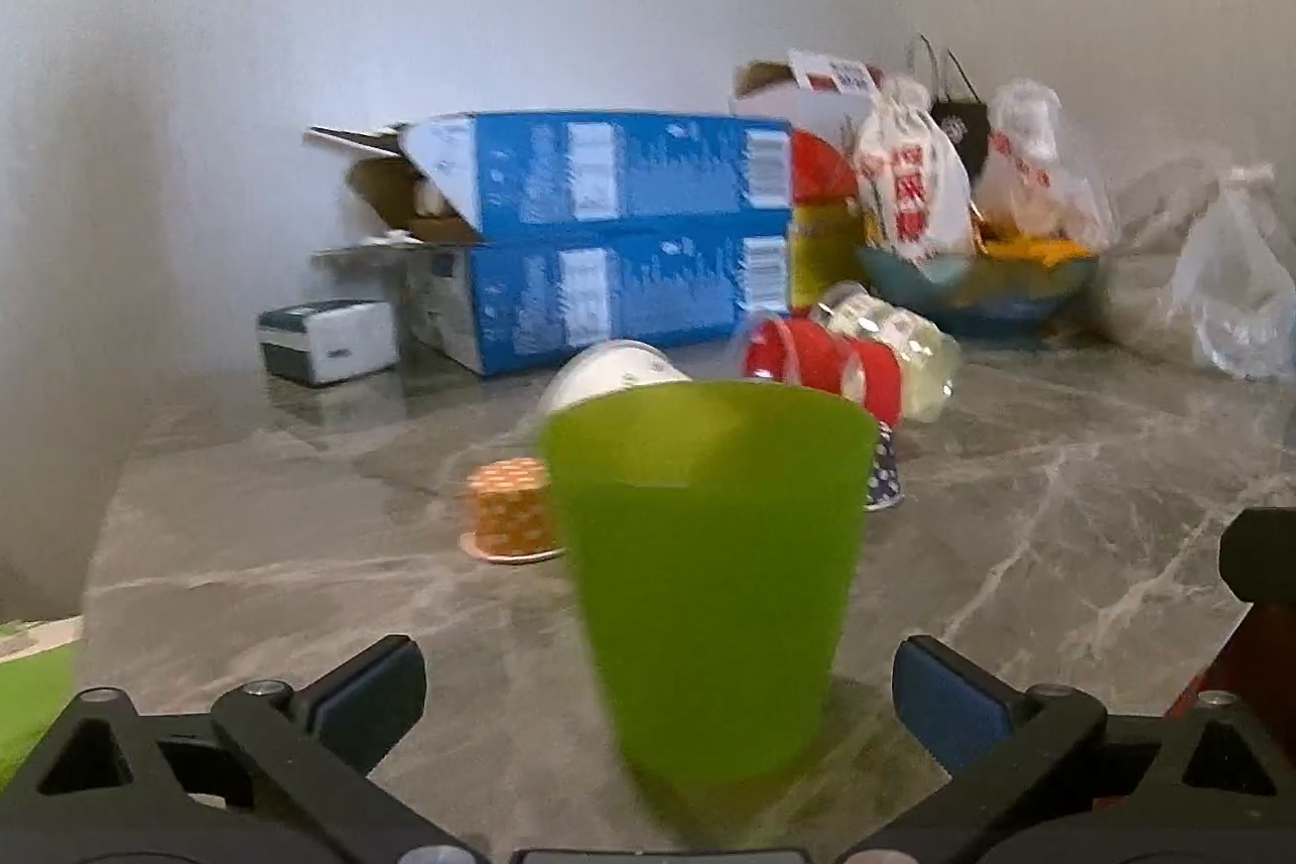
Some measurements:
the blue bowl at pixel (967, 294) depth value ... 601mm.
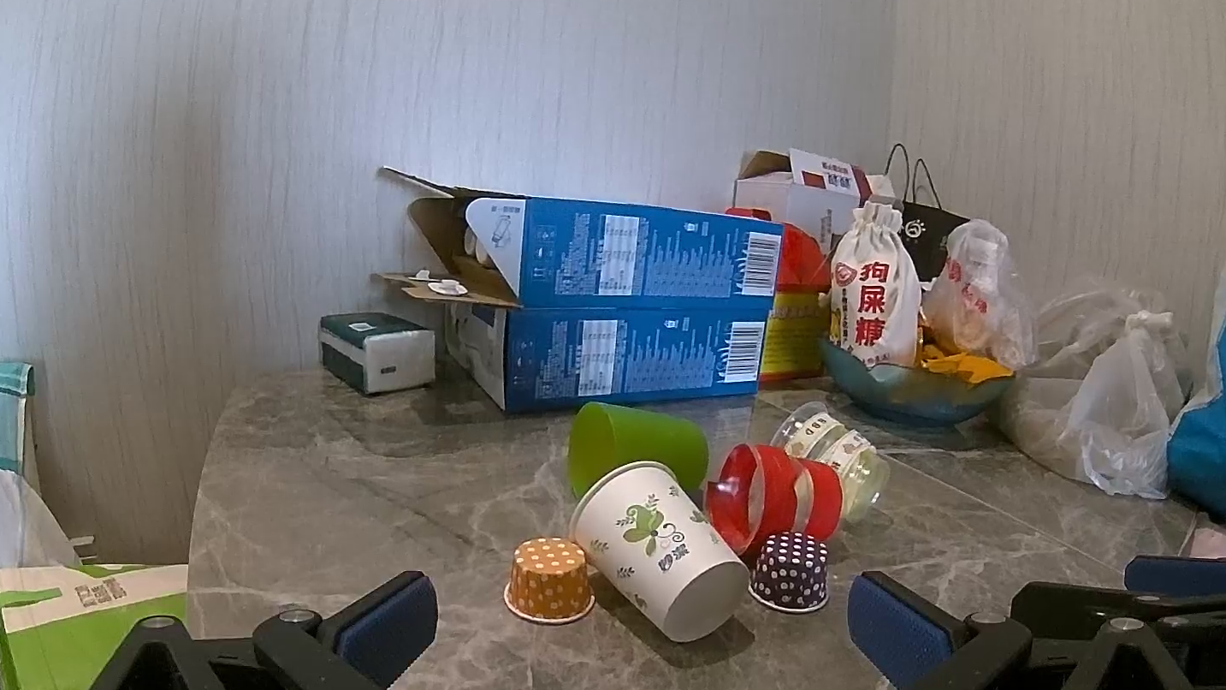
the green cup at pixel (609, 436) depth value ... 417mm.
